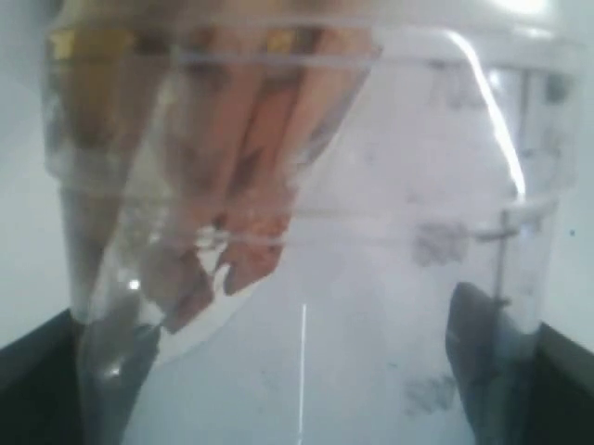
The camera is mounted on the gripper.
Tell me how far into the scene the spot at <37, 152> sits, measured from the camera.
A: 85.0cm B: 26.1cm C: 47.1cm
B: 26.1cm
